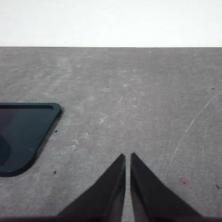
what depth is the tray @ (17, 134) at
Reply in plain English.
Its depth is about 33cm.

Tell me the distance between the camera and the point at (149, 207). Reply in plain English.
Around 7cm.

What's the z-distance of the point at (141, 46) from the camera? Reply in plain English.
The depth is 68cm.

So how far away from us is the point at (82, 39) in this picture? Reply in plain English.
About 69cm.

does the camera sit more than 20cm from the point at (16, 173)
yes

